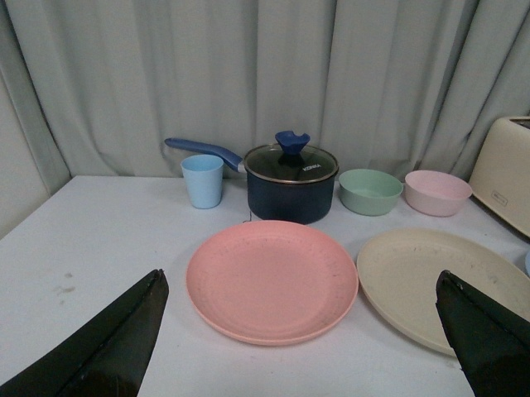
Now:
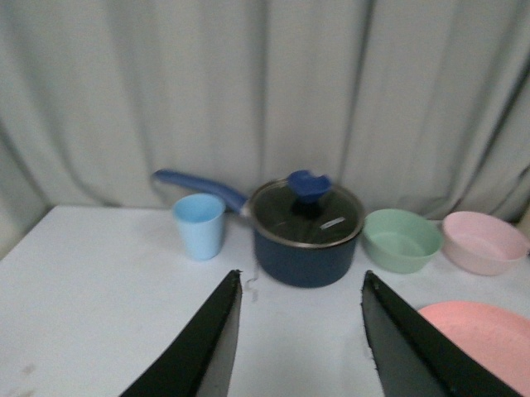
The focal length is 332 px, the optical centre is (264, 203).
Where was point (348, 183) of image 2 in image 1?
[325, 146]
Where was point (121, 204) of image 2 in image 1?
[134, 173]
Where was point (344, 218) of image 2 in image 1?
[321, 165]
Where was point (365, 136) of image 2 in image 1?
[337, 103]
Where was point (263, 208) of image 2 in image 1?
[256, 161]
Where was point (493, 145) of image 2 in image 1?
[440, 112]
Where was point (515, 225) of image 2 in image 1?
[466, 180]
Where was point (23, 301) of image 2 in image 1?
[57, 236]
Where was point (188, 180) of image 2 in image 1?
[193, 145]
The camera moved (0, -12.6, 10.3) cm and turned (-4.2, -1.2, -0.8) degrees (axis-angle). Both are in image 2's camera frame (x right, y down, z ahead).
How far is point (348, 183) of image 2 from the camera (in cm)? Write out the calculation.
Same point in image 1: (325, 146)
Lens distortion: small
Without the rotation = (325, 146) rotated by (4.2, 1.2, 0.8) degrees = (334, 121)
Parallax in y = 121 − 183 = -62 px
Pixels from centre = 121 − 203 = -82 px
Depth = (focal length × move down − pixels from centre × move ahead) / parallax = (332 × (-12.6) − (-82) × 10.3) / (-62) = (-4183.2 − (-844.6)) / (-62) = -3338.6 / (-62) = 53.8 cm
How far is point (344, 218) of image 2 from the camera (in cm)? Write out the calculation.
Same point in image 1: (321, 165)
Lens distortion: small
Without the rotation = (321, 165) rotated by (4.2, 1.2, 0.8) degrees = (330, 141)
Parallax in y = 141 − 218 = -77 px
Pixels from centre = 141 − 203 = -62 px
Depth = (focal length × move down − pixels from centre × move ahead) / parallax = (332 × (-12.6) − (-62) × 10.3) / (-77) = (-4183.2 − (-638.6)) / (-77) = -3544.6 / (-77) = 46.0 cm
